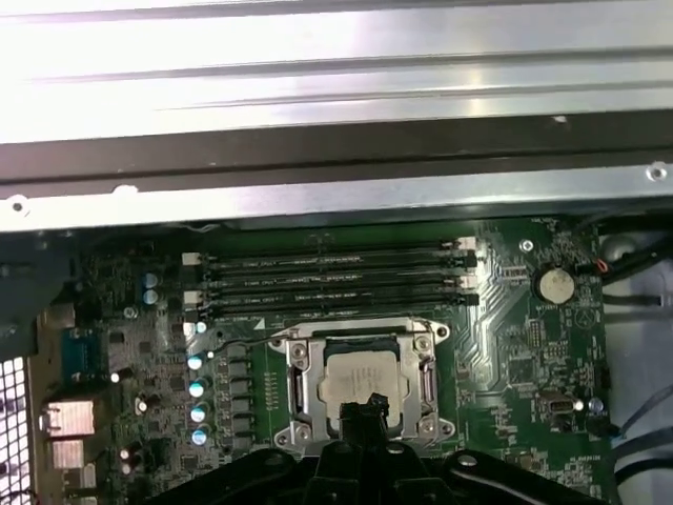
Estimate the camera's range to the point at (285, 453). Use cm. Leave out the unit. 10.9
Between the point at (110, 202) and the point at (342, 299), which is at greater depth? point at (342, 299)
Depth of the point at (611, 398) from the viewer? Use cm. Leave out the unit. 25.3
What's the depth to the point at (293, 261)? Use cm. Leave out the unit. 23.7
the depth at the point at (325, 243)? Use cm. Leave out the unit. 23.8
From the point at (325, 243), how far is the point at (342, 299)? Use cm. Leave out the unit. 3.3
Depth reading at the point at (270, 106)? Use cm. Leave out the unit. 25.6
